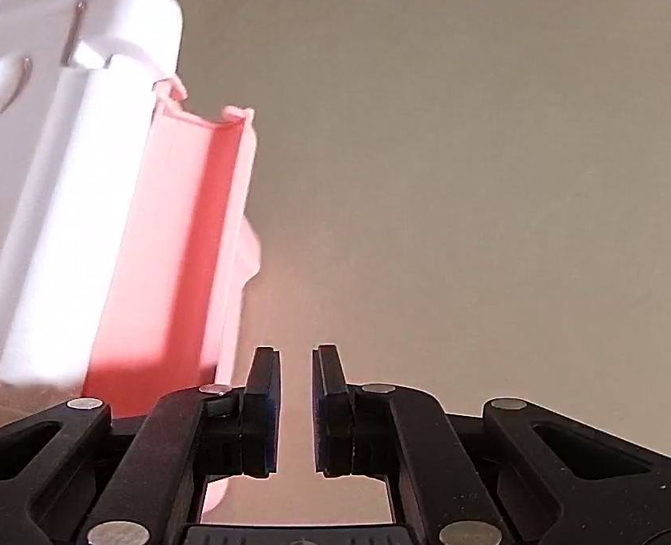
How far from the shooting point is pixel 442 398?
0.840 feet

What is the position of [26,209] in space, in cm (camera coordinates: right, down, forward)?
(-7.9, -1.5, 13.9)

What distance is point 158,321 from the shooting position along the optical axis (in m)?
0.15

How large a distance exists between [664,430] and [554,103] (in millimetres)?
176

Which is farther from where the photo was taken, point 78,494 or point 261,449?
point 261,449

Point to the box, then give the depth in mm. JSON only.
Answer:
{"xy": [43, 181], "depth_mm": 141}

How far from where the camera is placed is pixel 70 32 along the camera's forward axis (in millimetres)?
161

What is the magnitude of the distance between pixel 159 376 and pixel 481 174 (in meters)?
0.20

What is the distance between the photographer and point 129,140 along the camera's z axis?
155 mm

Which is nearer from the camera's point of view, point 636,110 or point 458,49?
point 636,110

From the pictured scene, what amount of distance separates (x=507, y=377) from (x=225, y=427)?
0.18 metres

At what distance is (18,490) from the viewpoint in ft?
0.20

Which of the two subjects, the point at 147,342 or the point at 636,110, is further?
the point at 636,110

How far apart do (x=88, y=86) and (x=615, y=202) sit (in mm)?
237

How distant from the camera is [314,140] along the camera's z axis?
32.7cm

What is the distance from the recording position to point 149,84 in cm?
16.1

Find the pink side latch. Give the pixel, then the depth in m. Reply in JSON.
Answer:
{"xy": [181, 236], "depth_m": 0.164}

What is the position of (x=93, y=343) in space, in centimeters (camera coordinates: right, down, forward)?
(-5.9, 1.8, 13.9)

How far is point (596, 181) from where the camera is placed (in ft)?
0.90
